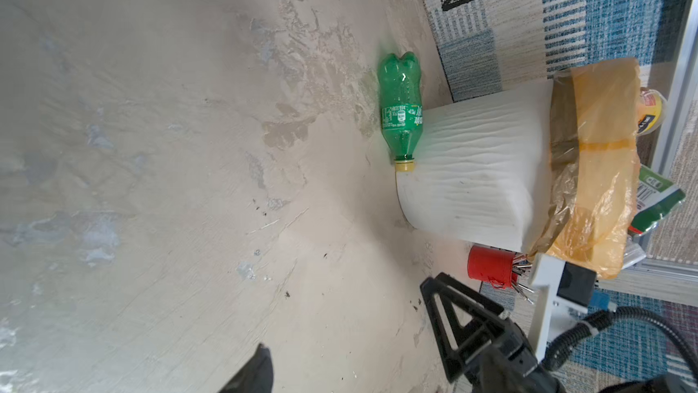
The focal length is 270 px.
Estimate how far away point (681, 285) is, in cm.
71.2
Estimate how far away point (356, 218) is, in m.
0.40
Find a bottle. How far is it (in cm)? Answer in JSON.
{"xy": [398, 70], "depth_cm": 39.4}
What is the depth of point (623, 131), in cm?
27.3
